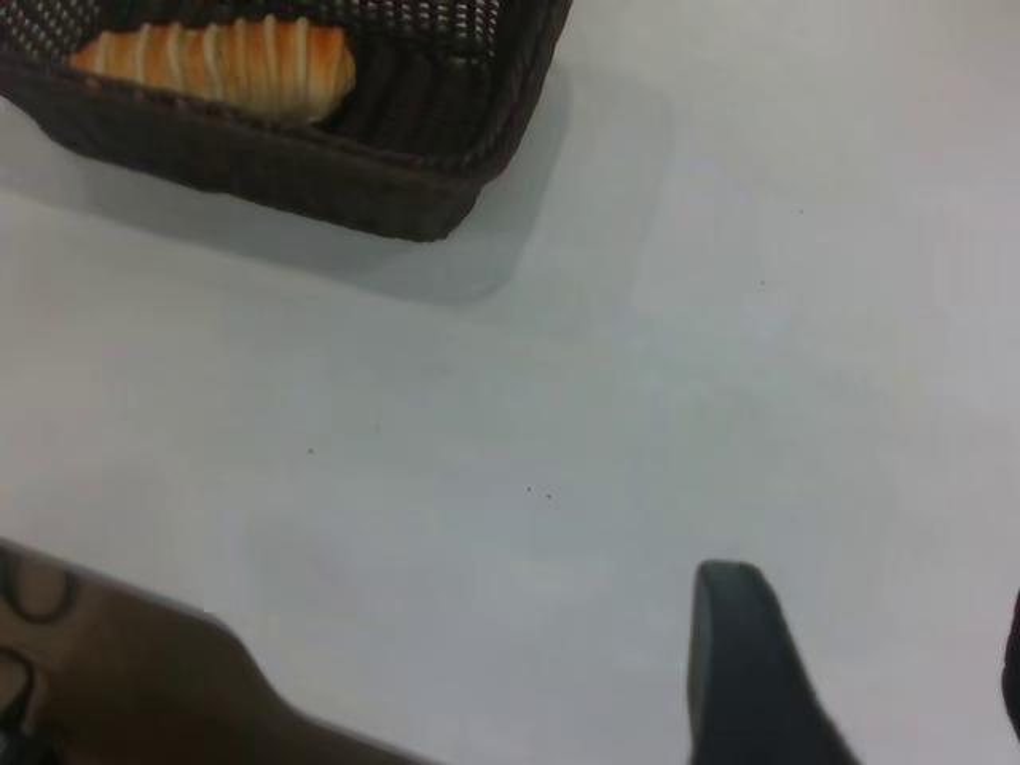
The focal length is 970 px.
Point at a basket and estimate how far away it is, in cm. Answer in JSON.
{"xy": [287, 161], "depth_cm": 45.3}
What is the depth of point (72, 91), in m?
0.44
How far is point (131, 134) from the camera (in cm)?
48.0
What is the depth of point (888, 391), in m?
0.50
